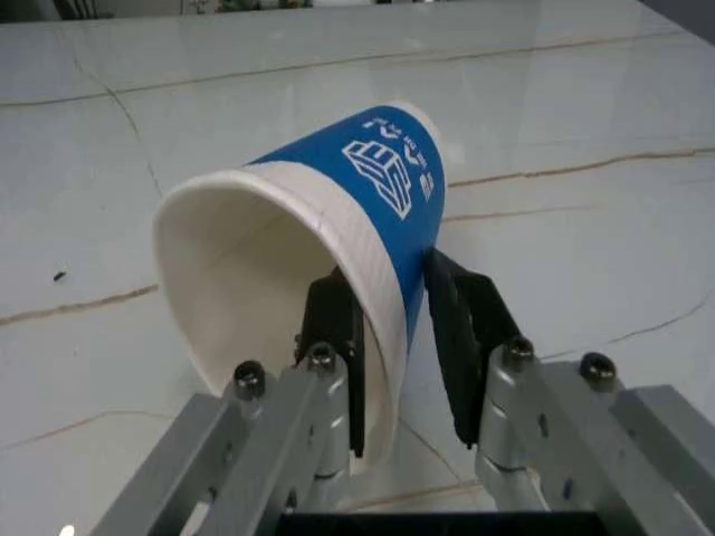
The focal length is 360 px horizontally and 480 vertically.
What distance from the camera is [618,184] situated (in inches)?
8.83

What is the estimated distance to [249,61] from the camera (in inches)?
16.72

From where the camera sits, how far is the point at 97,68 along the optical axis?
45.3 centimetres

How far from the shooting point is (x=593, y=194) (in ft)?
0.720

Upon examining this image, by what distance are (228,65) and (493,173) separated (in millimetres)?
329

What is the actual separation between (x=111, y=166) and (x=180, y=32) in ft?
1.112

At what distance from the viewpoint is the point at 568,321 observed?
6.35 inches

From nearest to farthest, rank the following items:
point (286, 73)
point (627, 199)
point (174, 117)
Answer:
point (627, 199) < point (174, 117) < point (286, 73)

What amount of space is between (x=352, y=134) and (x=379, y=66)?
273mm

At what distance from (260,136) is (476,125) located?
17.5 centimetres

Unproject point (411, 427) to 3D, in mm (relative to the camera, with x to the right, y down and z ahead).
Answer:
(22, 45, 136)

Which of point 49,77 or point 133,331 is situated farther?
point 49,77

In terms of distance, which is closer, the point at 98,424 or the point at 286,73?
the point at 98,424

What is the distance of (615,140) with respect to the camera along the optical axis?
25.9cm

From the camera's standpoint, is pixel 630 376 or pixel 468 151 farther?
pixel 468 151

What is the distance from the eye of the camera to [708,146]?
0.803 ft

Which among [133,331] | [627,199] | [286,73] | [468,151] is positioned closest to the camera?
[133,331]

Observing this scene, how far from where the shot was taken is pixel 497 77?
13.61 inches

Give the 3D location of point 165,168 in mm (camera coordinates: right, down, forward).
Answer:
(-145, -58, 275)

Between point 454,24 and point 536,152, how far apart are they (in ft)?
0.909

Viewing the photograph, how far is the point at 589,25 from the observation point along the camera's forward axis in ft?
1.411

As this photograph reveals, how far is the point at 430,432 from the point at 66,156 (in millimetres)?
338

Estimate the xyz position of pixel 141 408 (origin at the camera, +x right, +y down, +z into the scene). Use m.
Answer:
(-0.089, 0.043, 0.148)
